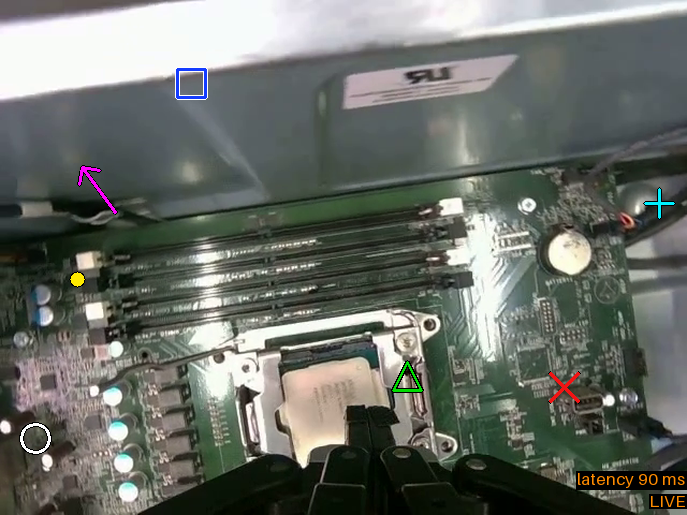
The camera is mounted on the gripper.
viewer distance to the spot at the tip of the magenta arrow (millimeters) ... 109
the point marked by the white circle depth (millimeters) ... 183
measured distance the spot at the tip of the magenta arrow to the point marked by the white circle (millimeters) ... 142
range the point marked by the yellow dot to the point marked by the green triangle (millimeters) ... 149
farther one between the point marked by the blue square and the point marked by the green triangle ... point marked by the green triangle
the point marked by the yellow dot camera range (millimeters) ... 184
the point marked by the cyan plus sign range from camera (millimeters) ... 205
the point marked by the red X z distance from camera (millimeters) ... 194
